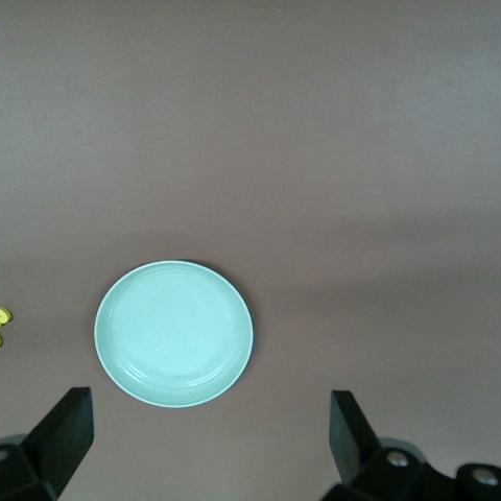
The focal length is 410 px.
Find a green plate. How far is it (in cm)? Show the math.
Position in the image: (173, 332)
Edges: (94, 334), (254, 334)
Apparent span = 254 - 94 = 160 px
Actual span ~ 20.1 cm
Depth = focal length * actual span / apparent span = 410 * 20.1 / 160 = 51.5 cm
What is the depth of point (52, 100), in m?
0.467
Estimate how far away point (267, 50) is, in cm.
46.1
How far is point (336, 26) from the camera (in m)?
0.457
